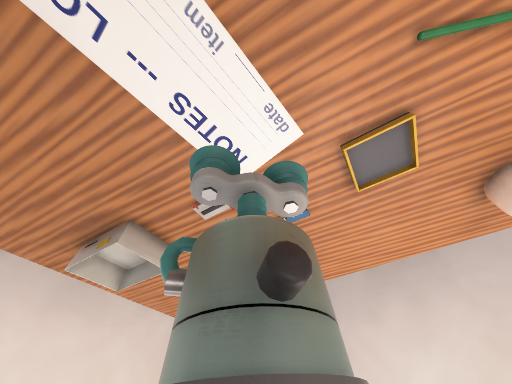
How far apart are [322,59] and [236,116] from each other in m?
0.164

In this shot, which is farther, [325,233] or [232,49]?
[325,233]

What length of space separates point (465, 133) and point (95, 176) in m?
0.781

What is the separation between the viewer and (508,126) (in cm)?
39.1

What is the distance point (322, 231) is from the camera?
580 millimetres

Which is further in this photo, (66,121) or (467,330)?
(467,330)

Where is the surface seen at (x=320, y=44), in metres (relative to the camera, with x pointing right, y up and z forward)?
(0.097, 0.223, 0.296)

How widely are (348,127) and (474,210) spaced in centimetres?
49.1

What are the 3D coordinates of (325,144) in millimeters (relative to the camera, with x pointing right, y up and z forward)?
(142, 97, 401)

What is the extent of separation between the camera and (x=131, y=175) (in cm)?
43.3

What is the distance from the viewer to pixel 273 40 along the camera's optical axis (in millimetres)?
291

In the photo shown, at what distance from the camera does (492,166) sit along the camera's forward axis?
1.481 ft

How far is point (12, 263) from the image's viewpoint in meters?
0.705

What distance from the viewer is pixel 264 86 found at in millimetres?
328

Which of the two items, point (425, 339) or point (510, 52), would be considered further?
point (425, 339)

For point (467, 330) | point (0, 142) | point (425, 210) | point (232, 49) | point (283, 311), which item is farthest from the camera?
point (467, 330)

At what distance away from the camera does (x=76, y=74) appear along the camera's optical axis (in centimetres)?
31.0

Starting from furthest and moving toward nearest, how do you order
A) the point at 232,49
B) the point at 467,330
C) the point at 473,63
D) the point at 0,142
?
the point at 467,330, the point at 0,142, the point at 473,63, the point at 232,49

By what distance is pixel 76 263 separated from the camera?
509mm

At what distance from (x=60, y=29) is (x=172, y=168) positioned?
249 mm

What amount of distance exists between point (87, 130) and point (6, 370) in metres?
0.839

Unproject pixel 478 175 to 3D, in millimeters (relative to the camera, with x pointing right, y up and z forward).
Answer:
(529, 39, 467)

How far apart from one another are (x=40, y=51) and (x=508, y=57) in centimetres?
72.4
